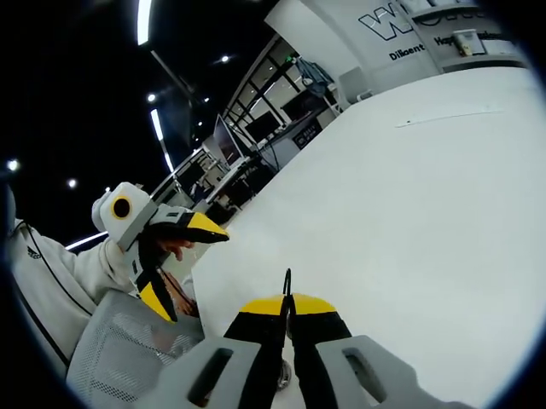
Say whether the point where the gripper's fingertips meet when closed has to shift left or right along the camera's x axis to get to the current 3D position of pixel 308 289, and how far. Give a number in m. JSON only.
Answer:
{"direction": "right", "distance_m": 0.027}

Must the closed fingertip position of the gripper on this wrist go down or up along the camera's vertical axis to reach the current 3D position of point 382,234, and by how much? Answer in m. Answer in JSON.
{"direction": "up", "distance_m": 0.033}

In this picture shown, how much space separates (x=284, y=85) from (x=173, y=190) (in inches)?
179.63

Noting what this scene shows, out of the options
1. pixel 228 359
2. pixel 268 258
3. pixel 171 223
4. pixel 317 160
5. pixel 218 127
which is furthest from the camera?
pixel 218 127

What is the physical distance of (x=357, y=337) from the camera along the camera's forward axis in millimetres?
51

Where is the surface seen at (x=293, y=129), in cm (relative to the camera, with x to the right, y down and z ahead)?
(15.6, -96.0, 203.5)

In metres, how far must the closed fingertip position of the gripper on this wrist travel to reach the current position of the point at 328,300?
0.063

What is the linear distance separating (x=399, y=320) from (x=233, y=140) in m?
0.770

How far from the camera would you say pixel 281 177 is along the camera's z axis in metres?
0.612

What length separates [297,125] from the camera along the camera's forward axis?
203.8 centimetres

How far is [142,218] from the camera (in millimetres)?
177

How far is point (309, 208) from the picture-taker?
0.331m

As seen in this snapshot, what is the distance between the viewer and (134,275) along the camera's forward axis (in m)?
0.142

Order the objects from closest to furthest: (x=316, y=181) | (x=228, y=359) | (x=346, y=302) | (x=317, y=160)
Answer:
(x=228, y=359), (x=346, y=302), (x=316, y=181), (x=317, y=160)

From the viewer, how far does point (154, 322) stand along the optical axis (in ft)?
0.692

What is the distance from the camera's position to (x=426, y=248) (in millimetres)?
124

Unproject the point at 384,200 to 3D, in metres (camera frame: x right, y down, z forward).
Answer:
(0.136, -0.011, 0.211)

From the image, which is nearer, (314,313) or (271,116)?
(314,313)

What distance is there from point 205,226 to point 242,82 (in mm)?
4730

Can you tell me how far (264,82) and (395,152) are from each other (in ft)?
14.369

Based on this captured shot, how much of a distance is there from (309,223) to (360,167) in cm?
15.0

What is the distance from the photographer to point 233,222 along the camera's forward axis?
1.921ft

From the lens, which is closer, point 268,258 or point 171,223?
point 171,223

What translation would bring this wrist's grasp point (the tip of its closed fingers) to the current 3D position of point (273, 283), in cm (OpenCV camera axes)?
(-1.4, 4.1, 11.0)

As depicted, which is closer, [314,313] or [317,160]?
[314,313]

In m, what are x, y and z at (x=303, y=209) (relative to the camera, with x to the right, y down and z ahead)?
(0.042, 0.000, 0.342)

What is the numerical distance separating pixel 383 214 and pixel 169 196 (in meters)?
6.216
